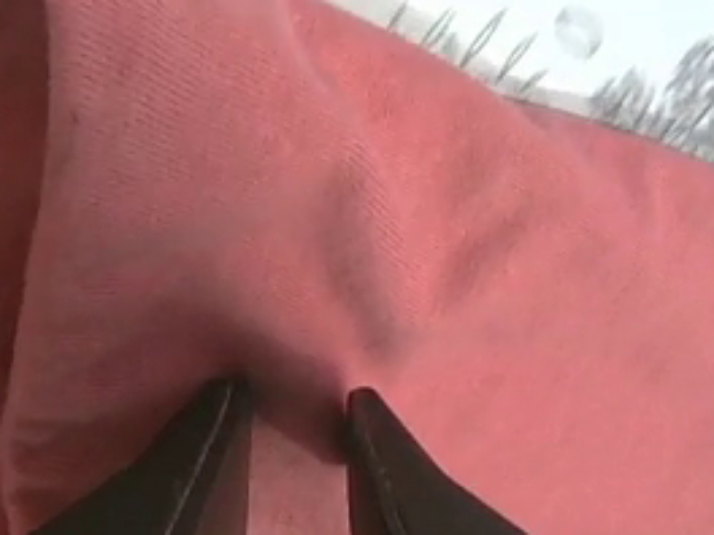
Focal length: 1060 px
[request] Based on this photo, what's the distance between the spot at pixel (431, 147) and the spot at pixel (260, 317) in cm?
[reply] approx 3.3 centimeters
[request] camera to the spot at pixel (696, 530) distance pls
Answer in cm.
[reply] It's 21.8 centimeters away.
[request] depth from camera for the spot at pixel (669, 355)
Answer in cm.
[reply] About 18.9 centimeters.
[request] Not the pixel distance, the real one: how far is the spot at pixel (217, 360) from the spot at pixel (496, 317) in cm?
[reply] The distance is about 4.5 centimeters.
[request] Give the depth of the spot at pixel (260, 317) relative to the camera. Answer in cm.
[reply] 14.0 centimeters.
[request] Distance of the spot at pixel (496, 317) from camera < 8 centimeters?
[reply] No.
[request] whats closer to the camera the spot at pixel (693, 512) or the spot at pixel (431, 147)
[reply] That's the spot at pixel (431, 147).
